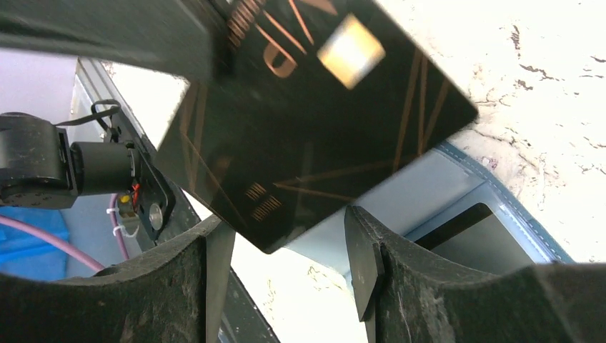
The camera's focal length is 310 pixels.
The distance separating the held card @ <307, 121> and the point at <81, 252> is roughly 12.0 inches.
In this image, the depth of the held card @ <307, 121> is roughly 2.8 inches.
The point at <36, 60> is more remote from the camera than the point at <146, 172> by 5.3 inches.
